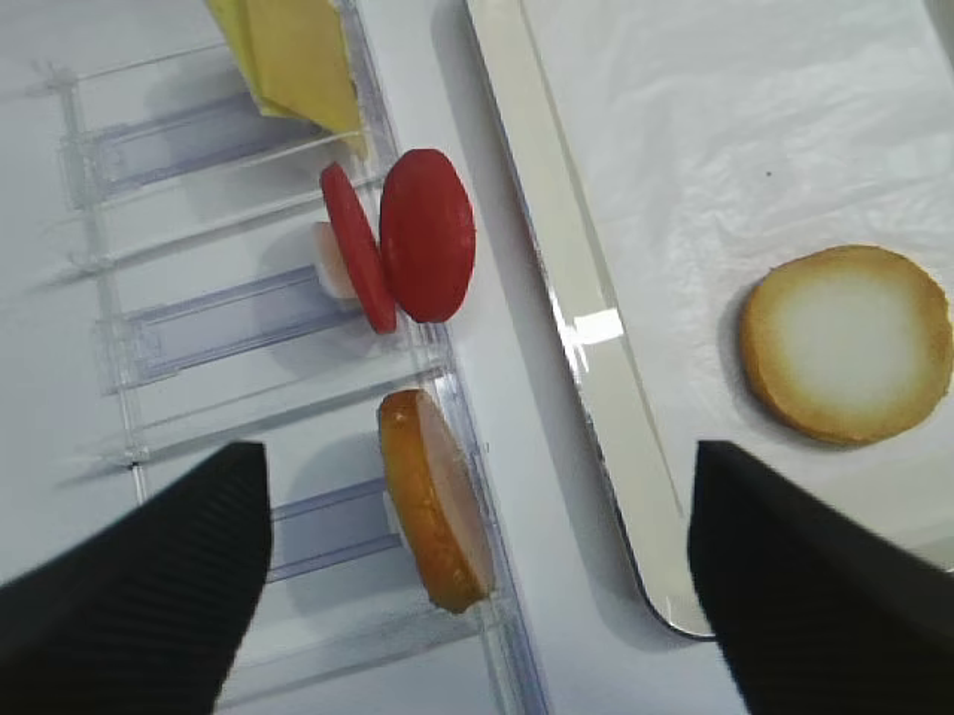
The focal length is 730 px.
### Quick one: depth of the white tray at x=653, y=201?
The depth of the white tray at x=653, y=201 is 384 mm.

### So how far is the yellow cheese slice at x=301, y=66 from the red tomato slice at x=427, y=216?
The red tomato slice at x=427, y=216 lies at a distance from the yellow cheese slice at x=301, y=66 of about 100 mm.

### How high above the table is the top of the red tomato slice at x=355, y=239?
The top of the red tomato slice at x=355, y=239 is 78 mm above the table.

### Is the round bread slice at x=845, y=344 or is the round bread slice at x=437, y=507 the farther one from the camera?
When the round bread slice at x=845, y=344 and the round bread slice at x=437, y=507 are compared by camera distance, the farther is the round bread slice at x=845, y=344.

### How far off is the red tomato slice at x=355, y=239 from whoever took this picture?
The distance between the lens and the red tomato slice at x=355, y=239 is 325 mm.

